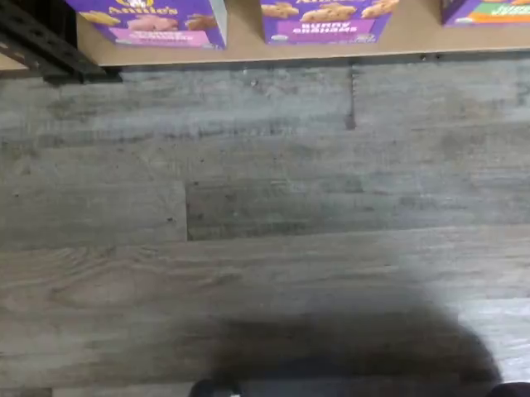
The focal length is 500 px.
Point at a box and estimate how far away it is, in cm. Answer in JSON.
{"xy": [291, 21], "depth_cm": 54.3}
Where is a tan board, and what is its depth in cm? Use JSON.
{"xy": [412, 32], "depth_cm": 62.3}
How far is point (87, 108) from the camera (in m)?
0.705
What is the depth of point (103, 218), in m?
0.702
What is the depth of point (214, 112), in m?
0.698
